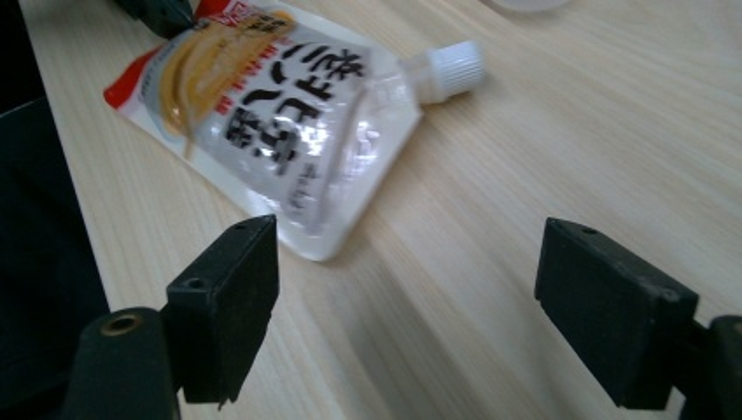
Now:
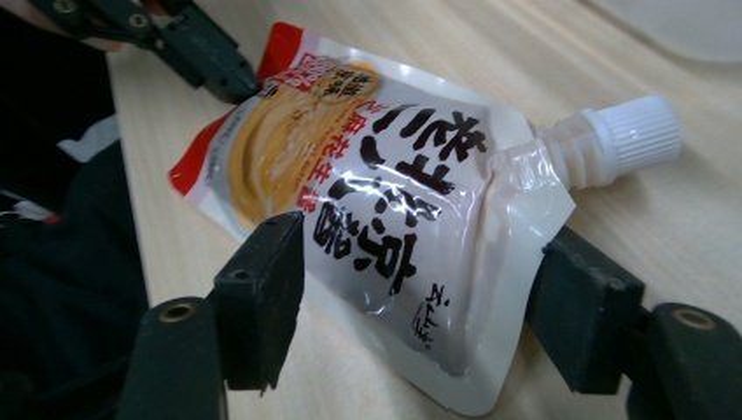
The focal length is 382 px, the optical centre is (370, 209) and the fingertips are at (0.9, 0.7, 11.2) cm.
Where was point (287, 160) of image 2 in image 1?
[211, 77]
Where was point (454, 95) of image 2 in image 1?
[348, 39]
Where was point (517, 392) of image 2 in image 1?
[371, 239]
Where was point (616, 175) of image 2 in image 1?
[447, 96]
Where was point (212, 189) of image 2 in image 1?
[144, 103]
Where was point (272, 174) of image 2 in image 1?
[197, 87]
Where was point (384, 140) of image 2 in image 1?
[288, 64]
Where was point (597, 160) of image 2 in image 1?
[434, 85]
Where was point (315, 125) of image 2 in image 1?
[237, 52]
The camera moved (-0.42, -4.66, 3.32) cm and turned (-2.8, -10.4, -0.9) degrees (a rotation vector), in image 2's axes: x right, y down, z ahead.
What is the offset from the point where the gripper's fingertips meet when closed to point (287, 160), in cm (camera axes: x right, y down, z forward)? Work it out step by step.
In image 1: (211, 77)
Lens distortion: small
Corrected for the turn = (211, 77) rotated by (2.8, 10.4, 0.9) degrees = (287, 62)
Disparity in y = 62 − 160 = -98 px
Pixels from centre = 62 − 209 = -147 px
Depth = (focal length × move down − pixels from centre × move ahead) / disparity = (382 × (-4.66) − (-147) × 3.32) / (-98) = (-1780.12 − (-488.04)) / (-98) = -1292.08 / (-98) = 13.2 cm
Right of the camera = (x − centre x) × depth / focal length = (287 − 370) × 13.2 / 382 = -2.9 cm
Down from the camera = (y − centre y) × depth / focal length = (160 − 209) × 13.2 / 382 = -1.7 cm
From the fingertips = (right, down, depth) − fingertips = (-2.9, -1.7, 13.2) − (0.9, 0.7, 11.2) = (-3.8, -2.4, 2.0) cm
Between the fingers? no
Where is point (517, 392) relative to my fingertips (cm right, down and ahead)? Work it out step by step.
In image 1: (371, 239)
Lens distortion: small
Corrected for the turn = (371, 239) rotated by (2.8, 10.4, 0.9) degrees = (441, 221)
Disparity in y = 221 − 392 = -171 px
Pixels from centre = 221 − 209 = 12 px
Depth = (focal length × move down − pixels from centre × move ahead) / disparity = (382 × (-4.66) − 12 × 3.32) / (-171) = (-1780.12 − 39.84) / (-171) = -1819.96 / (-171) = 10.6 cm
Right of the camera = (x − centre x) × depth / focal length = (517 − 370) × 10.6 / 382 = 4.1 cm
Down from the camera = (y − centre y) × depth / focal length = (392 − 209) × 10.6 / 382 = 5.1 cm
From the fingertips = (right, down, depth) − fingertips = (4.1, 5.1, 10.6) − (0.9, 0.7, 11.2) = (3.2, 4.4, -0.6) cm
Between the fingers? no
